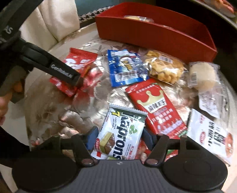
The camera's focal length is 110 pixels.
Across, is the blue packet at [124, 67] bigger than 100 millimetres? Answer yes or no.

no

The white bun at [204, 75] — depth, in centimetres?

15.3

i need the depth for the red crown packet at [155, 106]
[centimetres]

17.3

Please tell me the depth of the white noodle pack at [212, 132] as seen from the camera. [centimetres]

13.7

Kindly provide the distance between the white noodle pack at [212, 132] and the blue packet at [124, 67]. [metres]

0.203

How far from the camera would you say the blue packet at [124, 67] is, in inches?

7.8

